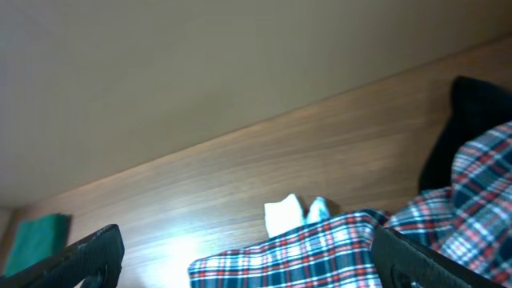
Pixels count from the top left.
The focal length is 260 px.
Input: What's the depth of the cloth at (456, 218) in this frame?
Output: 0.304 m
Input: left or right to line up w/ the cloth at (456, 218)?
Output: right
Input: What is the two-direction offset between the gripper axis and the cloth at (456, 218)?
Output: 0.239 m right; 0.137 m down
